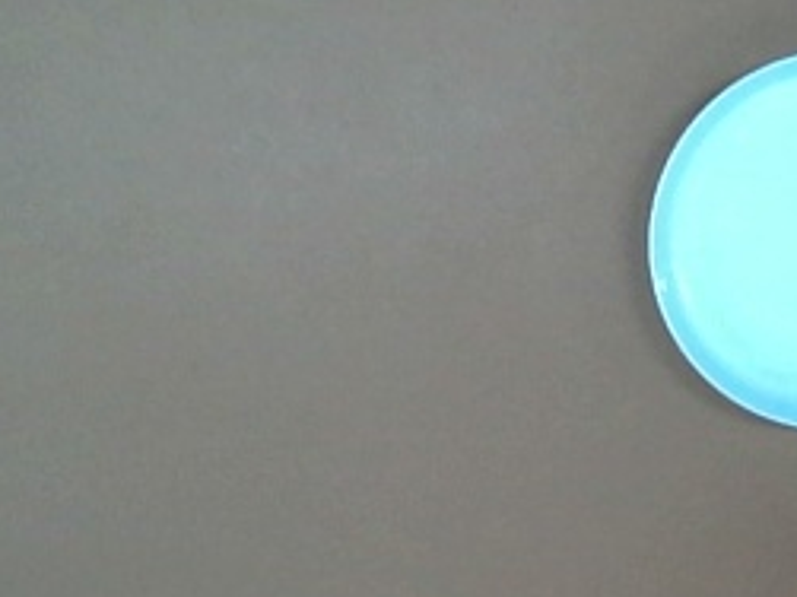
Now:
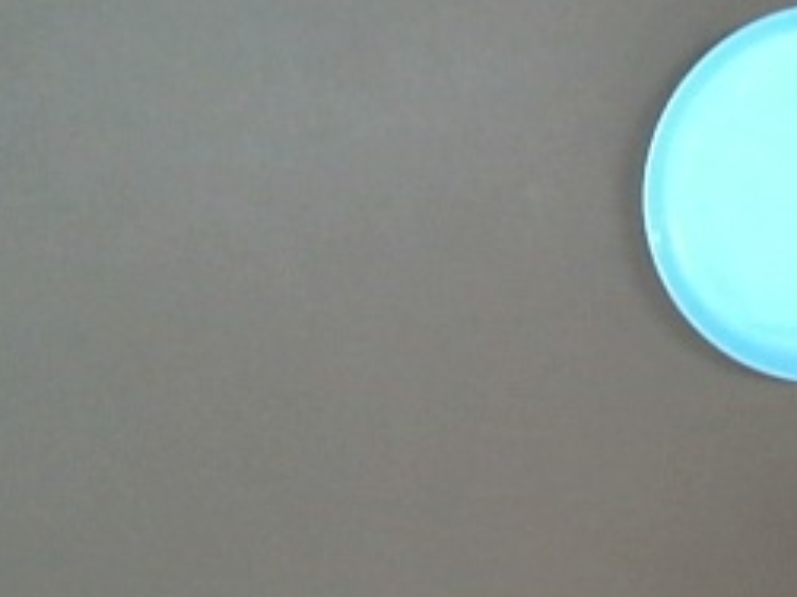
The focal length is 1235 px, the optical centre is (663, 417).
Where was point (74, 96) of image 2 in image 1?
[78, 137]
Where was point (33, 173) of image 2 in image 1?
[35, 213]
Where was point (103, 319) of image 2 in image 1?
[103, 360]
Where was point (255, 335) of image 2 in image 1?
[256, 377]
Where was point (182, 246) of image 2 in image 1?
[184, 287]
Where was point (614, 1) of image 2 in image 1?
[621, 46]
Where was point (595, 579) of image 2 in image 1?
out of view
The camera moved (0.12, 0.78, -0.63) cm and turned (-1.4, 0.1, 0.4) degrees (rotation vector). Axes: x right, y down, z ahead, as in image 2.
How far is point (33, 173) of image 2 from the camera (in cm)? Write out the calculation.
In image 1: (35, 213)
Lens distortion: small
With the camera's turn undone = (35, 213) rotated by (1.4, -0.1, -0.4) degrees = (28, 186)
Disparity in y = 186 − 173 = 13 px
Pixels from centre = 186 − 417 = -231 px
Depth = (focal length × move down − pixels from centre × move ahead) ÷ disparity = (1235 × 0.78 − (-231) × (-0.63)) ÷ 13 = (963.3 − 145.53) ÷ 13 = 817.77 ÷ 13 = 62.9 cm
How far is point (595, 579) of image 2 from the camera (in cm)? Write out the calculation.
In image 1: out of view, so can't triangulate
Depth ≈ 66.8 cm
